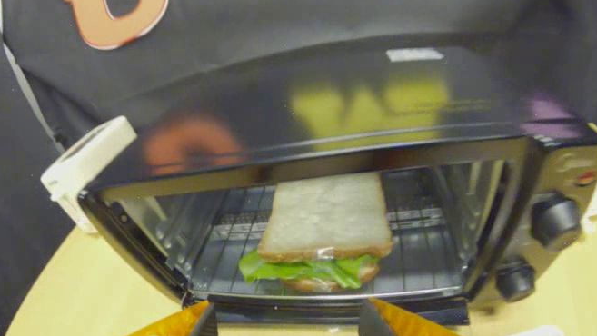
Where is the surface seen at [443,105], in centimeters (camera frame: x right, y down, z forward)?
(9.3, -4.6, 16.8)

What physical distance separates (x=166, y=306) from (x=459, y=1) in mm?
807

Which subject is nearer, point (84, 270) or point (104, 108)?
point (84, 270)

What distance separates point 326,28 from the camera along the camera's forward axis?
0.514 metres

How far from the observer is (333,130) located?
0.171m

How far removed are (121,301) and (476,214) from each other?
458 mm

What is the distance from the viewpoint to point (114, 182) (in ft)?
0.605

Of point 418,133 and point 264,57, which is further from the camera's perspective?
point 264,57

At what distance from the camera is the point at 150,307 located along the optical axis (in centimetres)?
31.4

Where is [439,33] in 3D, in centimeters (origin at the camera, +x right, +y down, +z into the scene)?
(29.5, -32.4, 50.2)

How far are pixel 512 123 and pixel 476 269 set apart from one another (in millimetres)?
126

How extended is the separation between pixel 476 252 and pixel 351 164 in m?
0.132

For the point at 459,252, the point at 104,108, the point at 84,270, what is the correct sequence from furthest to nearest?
the point at 104,108, the point at 84,270, the point at 459,252

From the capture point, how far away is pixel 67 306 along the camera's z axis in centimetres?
34.5

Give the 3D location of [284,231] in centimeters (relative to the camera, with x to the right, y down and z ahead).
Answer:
(-1.4, 7.6, 30.5)

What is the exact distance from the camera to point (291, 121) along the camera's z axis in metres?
0.200

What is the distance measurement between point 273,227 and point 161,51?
0.455m

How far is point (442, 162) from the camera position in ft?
0.446

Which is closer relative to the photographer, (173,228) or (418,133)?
(418,133)

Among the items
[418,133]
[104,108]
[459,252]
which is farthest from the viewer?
[104,108]

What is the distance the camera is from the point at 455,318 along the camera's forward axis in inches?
7.63

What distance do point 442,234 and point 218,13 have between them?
0.548 meters

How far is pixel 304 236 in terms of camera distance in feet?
0.958
